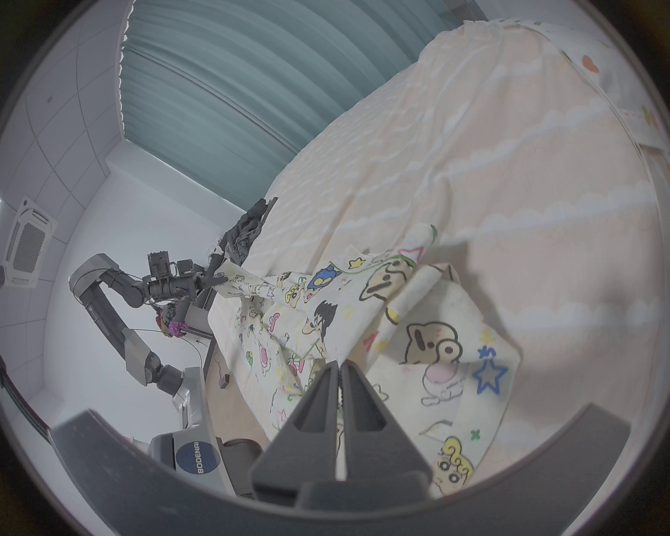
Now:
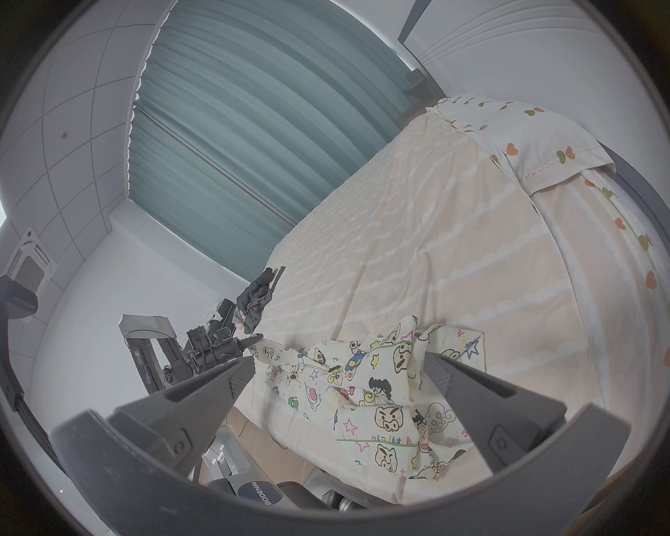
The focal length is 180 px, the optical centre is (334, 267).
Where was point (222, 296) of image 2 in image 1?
[223, 230]
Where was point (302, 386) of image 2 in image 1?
[256, 342]
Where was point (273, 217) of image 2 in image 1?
[274, 144]
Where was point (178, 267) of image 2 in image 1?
[177, 202]
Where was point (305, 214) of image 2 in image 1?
[309, 140]
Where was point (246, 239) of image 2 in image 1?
[246, 169]
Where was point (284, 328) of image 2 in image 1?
[262, 268]
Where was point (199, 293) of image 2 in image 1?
[200, 227]
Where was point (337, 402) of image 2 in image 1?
[279, 379]
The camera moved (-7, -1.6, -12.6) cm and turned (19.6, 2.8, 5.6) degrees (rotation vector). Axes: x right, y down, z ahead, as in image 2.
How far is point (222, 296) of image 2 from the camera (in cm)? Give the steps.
In image 1: (223, 230)
Lens distortion: too large to triangulate
Depth by eye ≈ 250.4 cm
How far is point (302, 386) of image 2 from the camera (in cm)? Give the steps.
In image 1: (256, 342)
Lens distortion: too large to triangulate
Depth by eye ≈ 37.1 cm
